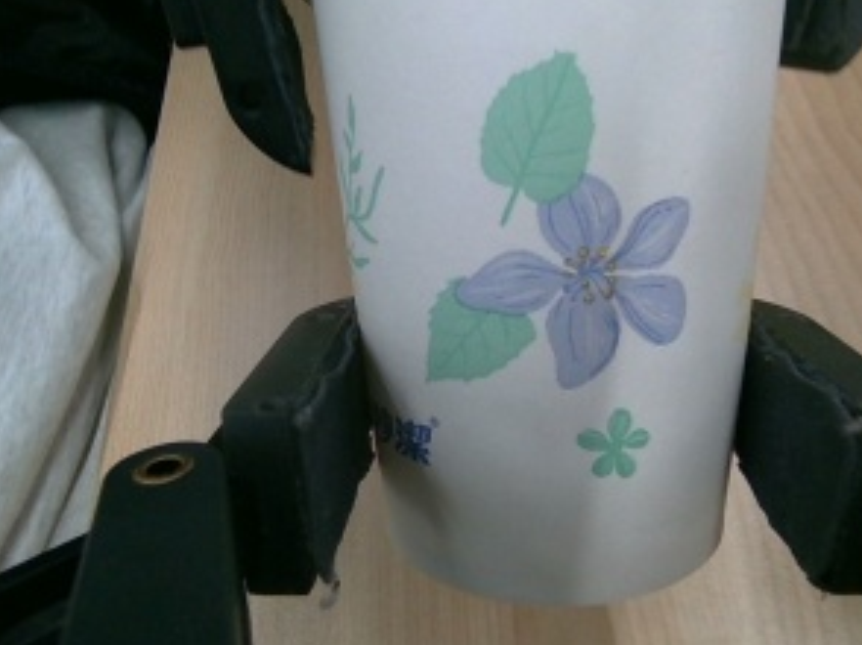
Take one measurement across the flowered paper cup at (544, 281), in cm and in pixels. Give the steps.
Actual span ≈ 4.7 cm
Edges: (356, 281), (749, 281)
Span in pixels = 749 - 356 = 393 px
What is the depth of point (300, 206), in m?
0.22
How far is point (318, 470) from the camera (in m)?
0.07
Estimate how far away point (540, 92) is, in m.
0.06
